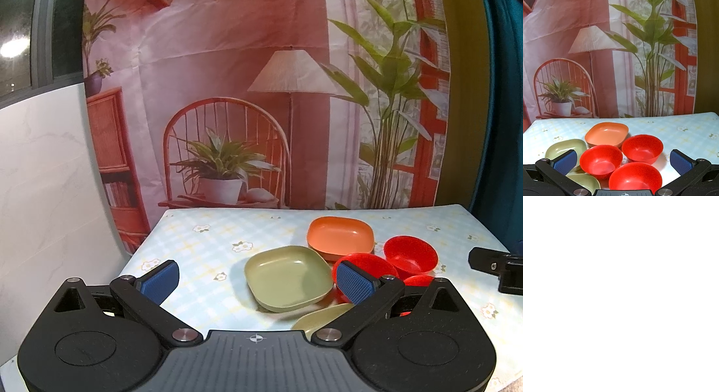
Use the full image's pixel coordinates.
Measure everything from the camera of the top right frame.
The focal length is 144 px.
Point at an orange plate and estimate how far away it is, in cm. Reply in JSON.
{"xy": [606, 134], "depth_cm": 54.1}
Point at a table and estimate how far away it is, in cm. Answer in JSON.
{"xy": [697, 127], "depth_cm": 52.8}
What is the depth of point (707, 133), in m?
0.483
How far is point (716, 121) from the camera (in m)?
0.550
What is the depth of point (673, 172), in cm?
35.3
